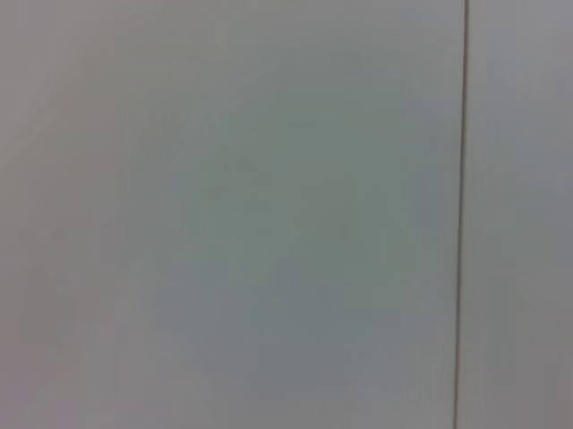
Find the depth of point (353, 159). 42.3 cm.
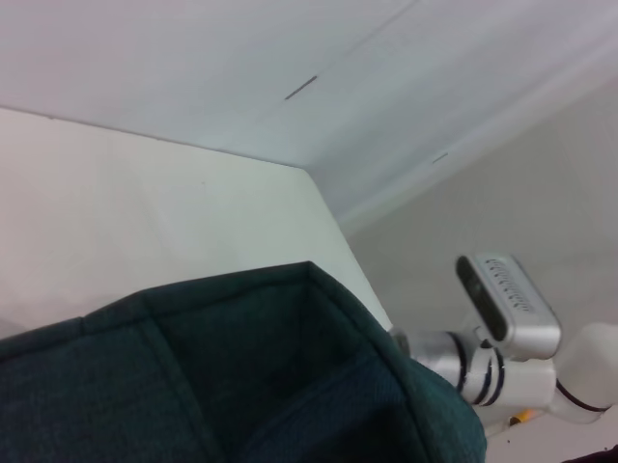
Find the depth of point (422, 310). 152.8 cm.
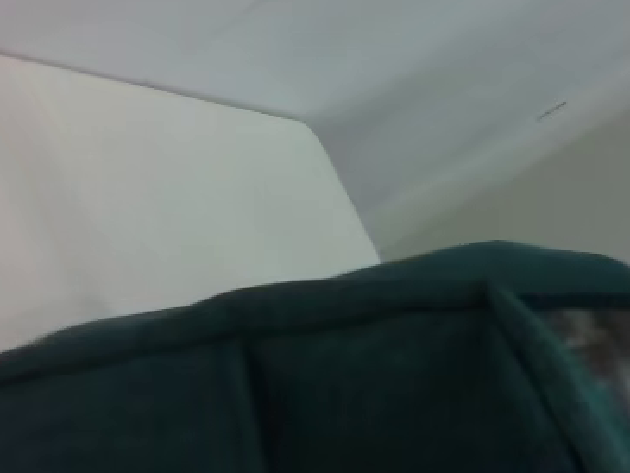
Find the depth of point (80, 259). 54.2 cm.
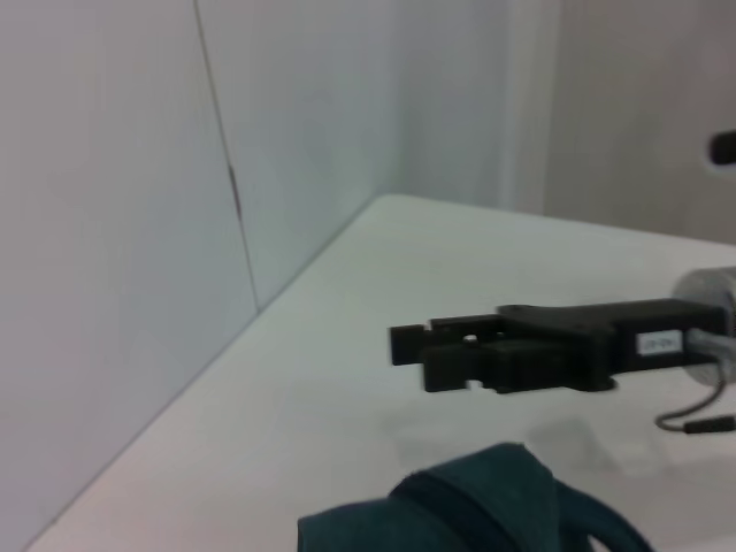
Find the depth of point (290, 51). 57.5 cm.
